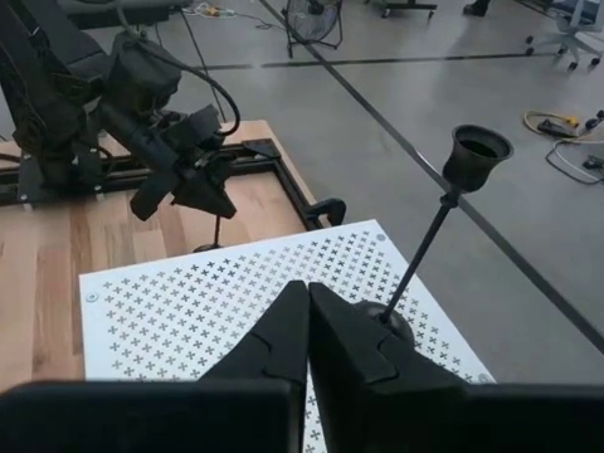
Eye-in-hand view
Operator: Camera-to-surface at (33,171) range?
[A] 62.7 cm
[B] 97.3 cm
[C] 151.0 cm
[D] 40.4 cm
Robot: A
Operator: In this photo, does the surface at (347,237) lie less than 60 cm from the point the shot was taken from?
[A] Yes
[B] No
Robot: A
Operator: The surface at (385,190) is how far from the camera?
[A] 724.6 cm
[B] 1306.9 cm
[C] 401.8 cm
[D] 222.8 cm
Robot: D
Operator: What's the distance to the surface at (457,230) from the camera position?
[A] 207.6 cm
[B] 918.3 cm
[C] 436.6 cm
[D] 1931.4 cm
Robot: A
Operator: Between the surface at (157,131) and the surface at (25,434), which is at greater depth?
[A] the surface at (25,434)
[B] the surface at (157,131)
Robot: B
Operator: Determine the distance from the surface at (25,434) to the surface at (33,171).
[A] 72.8 cm
[B] 158.6 cm
Robot: A
